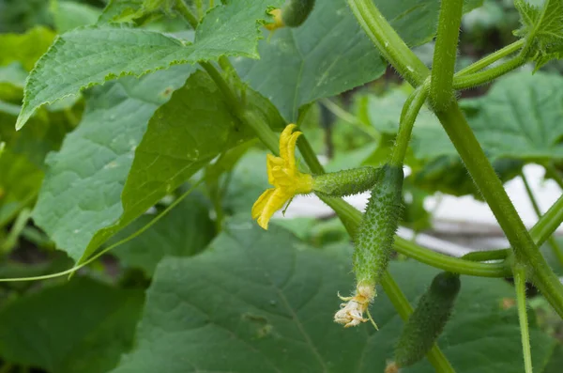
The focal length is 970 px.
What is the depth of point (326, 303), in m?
0.576
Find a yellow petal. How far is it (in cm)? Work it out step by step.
Position in the image: (272, 207)
Edge pixels: (260, 225), (282, 190)
Apparent size = sqrt((282 - 260)^2 + (225 - 190)^2) = 41 px
Actual size ≈ 1.7 cm
Depth = focal length * actual size / apparent size = 970 * 1.7 / 41 = 40.2 cm
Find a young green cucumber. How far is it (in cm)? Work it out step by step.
Position in the image: (373, 243)
Edge pixels: (349, 326), (394, 166)
Apparent size = sqrt((394 - 349)^2 + (326 - 166)^2) = 166 px
Actual size ≈ 6.7 cm
Depth = focal length * actual size / apparent size = 970 * 6.7 / 166 = 39.2 cm
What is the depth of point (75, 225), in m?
0.540
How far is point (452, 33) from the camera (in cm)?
39.1
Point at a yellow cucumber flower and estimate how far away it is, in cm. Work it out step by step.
Position in the image: (281, 178)
Edge pixels: (265, 228), (296, 126)
Apparent size = sqrt((296 - 265)^2 + (228 - 126)^2) = 107 px
Actual size ≈ 4.3 cm
Depth = focal length * actual size / apparent size = 970 * 4.3 / 107 = 39.0 cm
